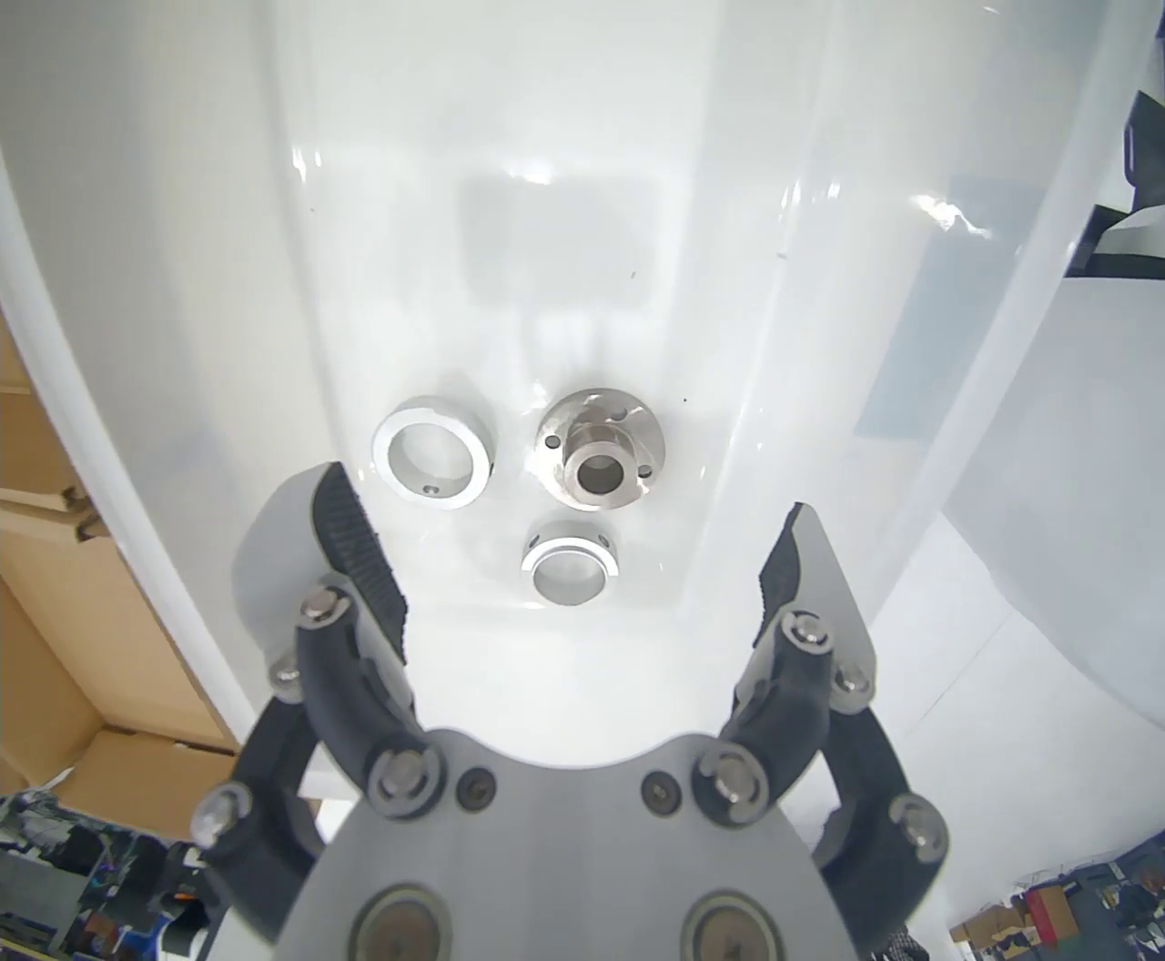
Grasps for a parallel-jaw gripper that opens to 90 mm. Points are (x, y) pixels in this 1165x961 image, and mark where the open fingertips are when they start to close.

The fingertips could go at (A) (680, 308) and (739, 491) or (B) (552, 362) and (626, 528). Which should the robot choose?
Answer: B

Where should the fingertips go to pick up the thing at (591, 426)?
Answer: [[562, 385], [623, 511]]

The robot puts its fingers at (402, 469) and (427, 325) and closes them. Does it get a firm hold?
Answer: No

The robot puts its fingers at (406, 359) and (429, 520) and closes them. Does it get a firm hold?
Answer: Yes

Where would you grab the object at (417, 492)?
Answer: [[366, 402], [507, 492]]

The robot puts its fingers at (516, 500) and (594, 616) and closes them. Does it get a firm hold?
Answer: Yes

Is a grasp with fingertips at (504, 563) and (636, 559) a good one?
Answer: Yes

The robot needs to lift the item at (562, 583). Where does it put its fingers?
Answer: [[502, 556], [636, 564]]

